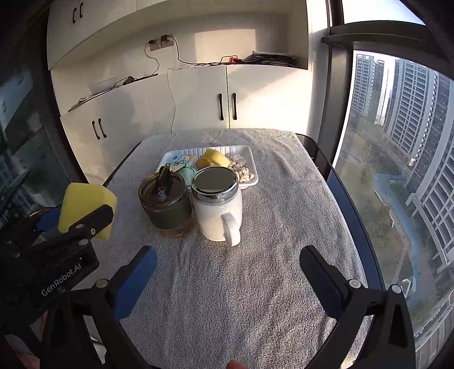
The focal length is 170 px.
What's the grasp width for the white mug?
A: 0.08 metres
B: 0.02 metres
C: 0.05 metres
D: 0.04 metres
A
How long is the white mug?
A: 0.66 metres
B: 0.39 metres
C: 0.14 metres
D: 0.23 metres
C
